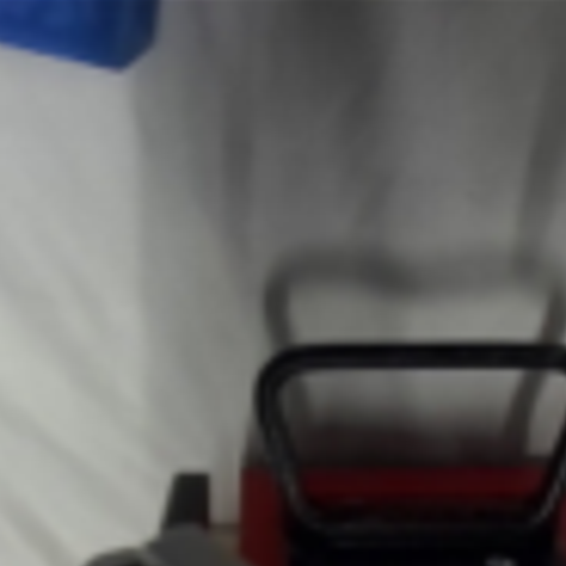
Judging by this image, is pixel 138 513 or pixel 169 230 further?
pixel 138 513

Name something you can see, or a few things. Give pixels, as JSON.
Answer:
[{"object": "blue cube", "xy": [27, 21]}]

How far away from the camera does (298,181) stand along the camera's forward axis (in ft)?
0.776

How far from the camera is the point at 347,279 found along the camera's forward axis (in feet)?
0.811

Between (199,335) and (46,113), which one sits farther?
(199,335)

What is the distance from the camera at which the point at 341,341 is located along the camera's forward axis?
254mm

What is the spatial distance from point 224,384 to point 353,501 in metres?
0.060

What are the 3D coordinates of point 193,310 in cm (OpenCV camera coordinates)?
(-3.0, 1.0, 25.0)

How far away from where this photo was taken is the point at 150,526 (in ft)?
0.918

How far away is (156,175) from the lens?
0.771ft

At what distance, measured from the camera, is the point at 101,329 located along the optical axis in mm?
251

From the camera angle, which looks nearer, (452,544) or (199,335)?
(452,544)

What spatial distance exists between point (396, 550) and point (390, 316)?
0.253 feet

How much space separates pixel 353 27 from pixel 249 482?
151 millimetres

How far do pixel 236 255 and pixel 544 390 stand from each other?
0.388ft

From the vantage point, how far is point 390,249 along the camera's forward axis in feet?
0.801

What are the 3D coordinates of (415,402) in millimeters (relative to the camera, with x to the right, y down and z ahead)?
(47, 43, 263)

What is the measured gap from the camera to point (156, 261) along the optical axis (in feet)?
0.800
